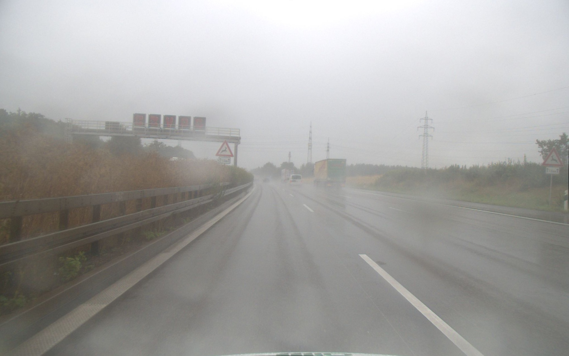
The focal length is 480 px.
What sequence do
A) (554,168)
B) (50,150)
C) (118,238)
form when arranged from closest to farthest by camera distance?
(50,150) < (118,238) < (554,168)

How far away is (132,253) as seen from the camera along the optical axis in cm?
840

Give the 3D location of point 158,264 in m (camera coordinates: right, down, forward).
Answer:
(-2.24, 1.46, 8.17)

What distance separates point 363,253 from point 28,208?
6026 millimetres

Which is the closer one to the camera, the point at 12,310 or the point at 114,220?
the point at 12,310

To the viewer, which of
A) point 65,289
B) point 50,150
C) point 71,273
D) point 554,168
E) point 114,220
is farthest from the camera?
point 554,168

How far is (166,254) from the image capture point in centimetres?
901

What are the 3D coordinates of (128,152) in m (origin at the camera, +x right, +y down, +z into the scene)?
(-4.36, -0.58, 12.98)

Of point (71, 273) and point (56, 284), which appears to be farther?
point (71, 273)

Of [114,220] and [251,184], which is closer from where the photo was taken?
[114,220]

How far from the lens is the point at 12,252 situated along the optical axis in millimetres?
5417

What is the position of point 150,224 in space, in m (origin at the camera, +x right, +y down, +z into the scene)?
(-3.52, 1.20, 12.18)

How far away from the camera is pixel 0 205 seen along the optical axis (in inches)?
194

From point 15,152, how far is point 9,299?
227 centimetres

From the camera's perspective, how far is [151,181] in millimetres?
12543

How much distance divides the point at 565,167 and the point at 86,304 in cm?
3286

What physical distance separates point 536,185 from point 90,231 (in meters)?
32.9

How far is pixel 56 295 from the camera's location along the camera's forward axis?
5.50 meters

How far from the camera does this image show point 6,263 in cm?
505

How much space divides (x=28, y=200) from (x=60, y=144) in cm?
140

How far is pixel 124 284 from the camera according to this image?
6.75 m

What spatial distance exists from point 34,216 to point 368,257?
5.66 metres

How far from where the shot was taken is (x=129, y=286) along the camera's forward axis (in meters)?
6.64
